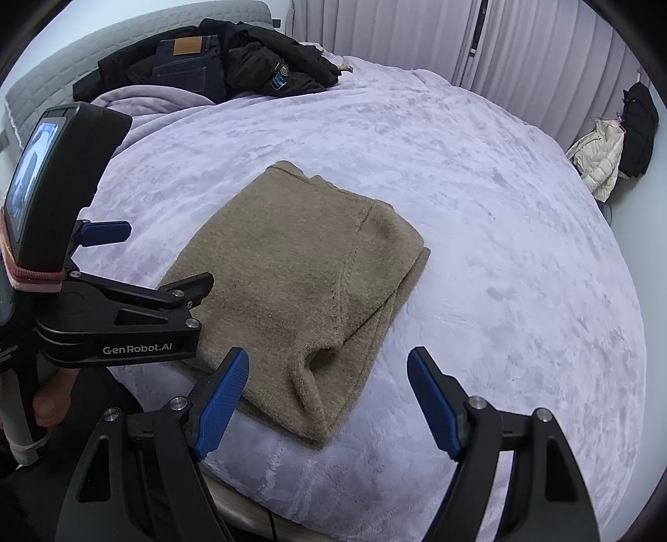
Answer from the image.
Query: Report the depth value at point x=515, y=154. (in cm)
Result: 52.0
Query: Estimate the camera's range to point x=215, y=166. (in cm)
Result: 37.6
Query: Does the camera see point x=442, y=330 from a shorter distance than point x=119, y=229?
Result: No
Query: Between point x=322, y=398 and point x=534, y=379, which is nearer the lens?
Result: point x=322, y=398
